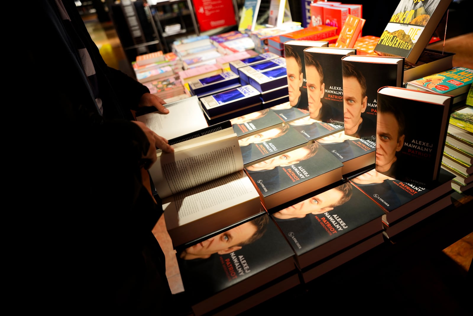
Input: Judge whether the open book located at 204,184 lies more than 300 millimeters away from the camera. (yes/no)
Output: Yes
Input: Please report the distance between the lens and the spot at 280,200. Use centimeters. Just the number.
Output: 66.3
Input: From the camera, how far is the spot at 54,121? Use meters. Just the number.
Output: 0.478
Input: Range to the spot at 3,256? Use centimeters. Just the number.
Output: 46.3
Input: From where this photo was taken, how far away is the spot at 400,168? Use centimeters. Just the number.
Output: 64.4
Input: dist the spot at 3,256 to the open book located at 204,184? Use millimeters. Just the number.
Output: 384
